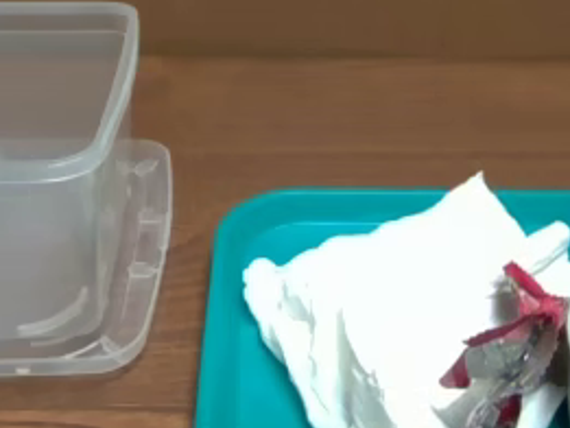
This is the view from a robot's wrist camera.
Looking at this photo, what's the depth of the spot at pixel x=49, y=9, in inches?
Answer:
about 14.5in
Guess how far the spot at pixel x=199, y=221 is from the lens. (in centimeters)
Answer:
about 40.5cm
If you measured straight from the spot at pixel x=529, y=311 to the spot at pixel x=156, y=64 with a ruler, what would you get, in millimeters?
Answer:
about 380mm
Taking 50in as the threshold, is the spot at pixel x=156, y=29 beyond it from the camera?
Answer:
no
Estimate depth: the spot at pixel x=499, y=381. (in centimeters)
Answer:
about 29.7cm
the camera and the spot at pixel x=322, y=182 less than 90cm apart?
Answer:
yes
